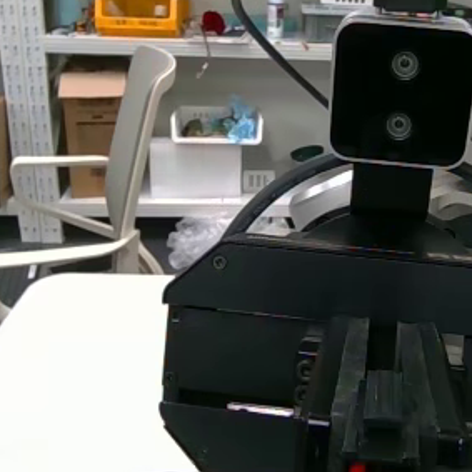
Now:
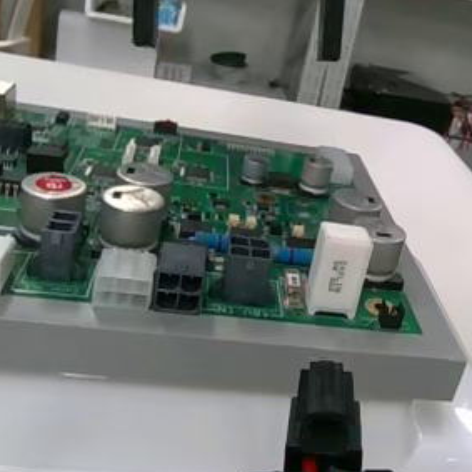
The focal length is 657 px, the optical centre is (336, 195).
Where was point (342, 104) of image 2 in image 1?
hidden
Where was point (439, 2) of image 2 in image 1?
out of view
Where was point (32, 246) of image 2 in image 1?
out of view
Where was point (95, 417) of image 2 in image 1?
out of view
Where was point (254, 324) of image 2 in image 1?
out of view
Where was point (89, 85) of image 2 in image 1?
hidden
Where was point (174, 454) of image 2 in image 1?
out of view
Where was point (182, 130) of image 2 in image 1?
out of view
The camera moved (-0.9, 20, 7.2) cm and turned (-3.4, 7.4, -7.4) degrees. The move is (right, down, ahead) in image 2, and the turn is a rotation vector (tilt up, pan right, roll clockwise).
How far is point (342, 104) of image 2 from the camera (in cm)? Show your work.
In image 1: hidden, so can't triangulate
Depth by eye ≈ 283.5 cm
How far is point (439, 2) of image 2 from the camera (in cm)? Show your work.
In image 1: out of view, so can't triangulate
Depth by eye ≈ 289.6 cm
